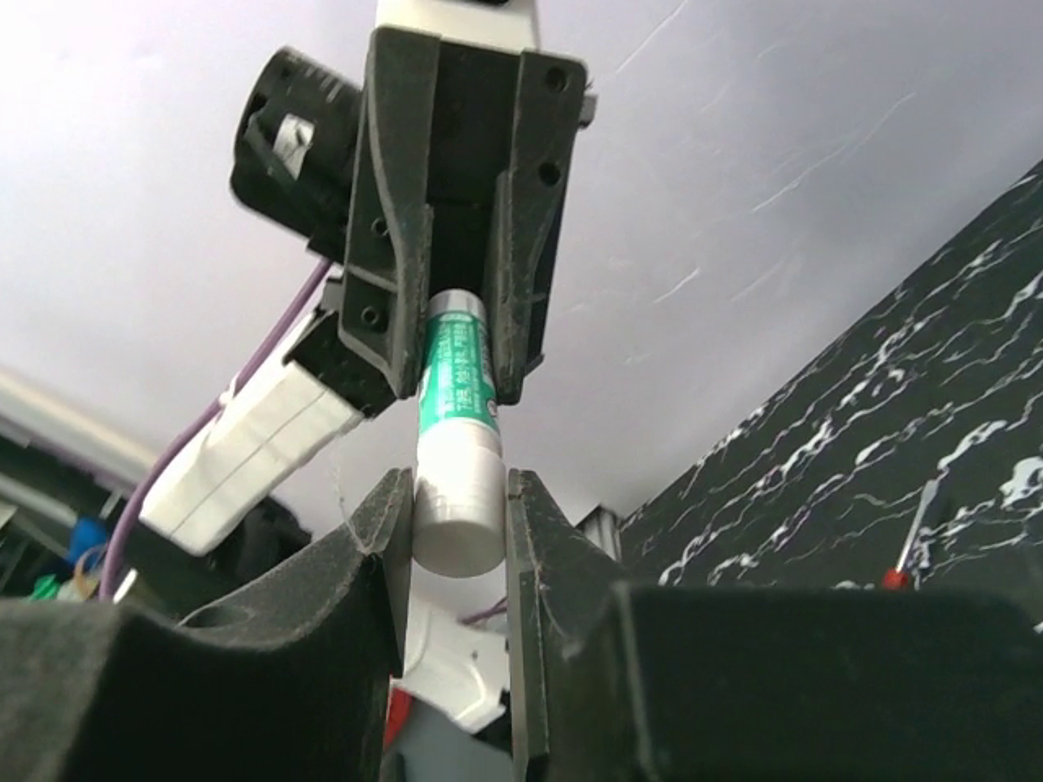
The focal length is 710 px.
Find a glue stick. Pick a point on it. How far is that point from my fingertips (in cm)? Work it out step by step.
Where the fingertips would meet: pixel (460, 482), depth: about 14.9 cm
Glue stick: pixel (460, 471), depth: about 14.3 cm
Ahead = object depth - fingertip depth = 14.3 - 14.9 = -0.6 cm
Right of the fingertips: about 0.0 cm
Down from the fingertips: about -0.3 cm
Total distance = sqrt(ahead^2 + right^2 + down^2) = sqrt((-0.6)^2 + 0.0^2 + (-0.3)^2) = 0.7 cm
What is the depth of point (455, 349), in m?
0.18
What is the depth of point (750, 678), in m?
0.03
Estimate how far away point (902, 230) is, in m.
0.68
